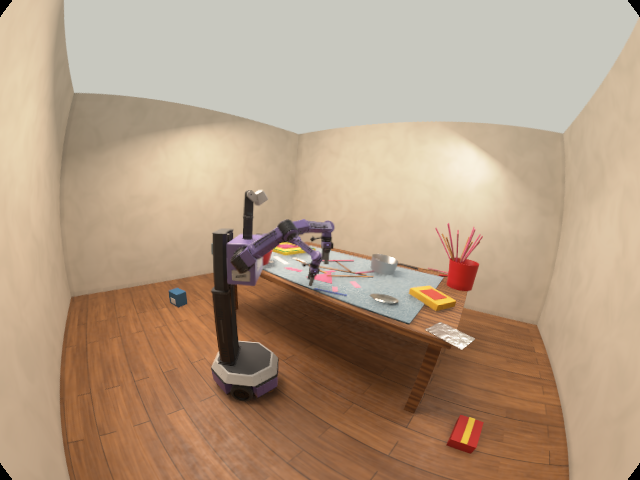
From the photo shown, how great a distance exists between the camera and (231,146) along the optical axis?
380.4cm

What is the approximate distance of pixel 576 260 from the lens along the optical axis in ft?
4.91

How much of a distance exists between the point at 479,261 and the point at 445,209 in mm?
963

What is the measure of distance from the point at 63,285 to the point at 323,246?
336.0 centimetres

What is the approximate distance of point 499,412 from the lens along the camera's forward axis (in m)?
1.11

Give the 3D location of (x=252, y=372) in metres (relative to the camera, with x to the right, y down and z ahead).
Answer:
(-0.465, 0.913, 1.398)

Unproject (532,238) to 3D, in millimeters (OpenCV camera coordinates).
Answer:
(3046, -22, 2398)

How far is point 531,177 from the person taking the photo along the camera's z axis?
2315 mm

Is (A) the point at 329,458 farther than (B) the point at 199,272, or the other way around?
(B) the point at 199,272

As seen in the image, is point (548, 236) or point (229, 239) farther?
point (548, 236)

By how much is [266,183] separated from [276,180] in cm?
27.4

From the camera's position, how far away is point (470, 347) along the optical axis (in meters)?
2.09

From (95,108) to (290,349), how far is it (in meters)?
4.07

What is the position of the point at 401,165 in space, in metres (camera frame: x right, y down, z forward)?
(1.360, -1.244, 3.632)

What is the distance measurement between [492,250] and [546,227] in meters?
0.95

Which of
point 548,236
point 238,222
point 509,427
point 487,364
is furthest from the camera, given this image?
point 238,222

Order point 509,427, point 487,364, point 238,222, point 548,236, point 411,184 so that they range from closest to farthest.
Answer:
1. point 509,427
2. point 487,364
3. point 548,236
4. point 411,184
5. point 238,222

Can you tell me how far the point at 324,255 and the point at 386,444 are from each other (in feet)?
4.34

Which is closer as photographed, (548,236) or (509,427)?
(509,427)

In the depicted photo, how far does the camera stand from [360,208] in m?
4.21

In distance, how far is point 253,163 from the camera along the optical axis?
13.958 feet

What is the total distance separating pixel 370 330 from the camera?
2543 millimetres

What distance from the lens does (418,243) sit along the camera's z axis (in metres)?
3.59
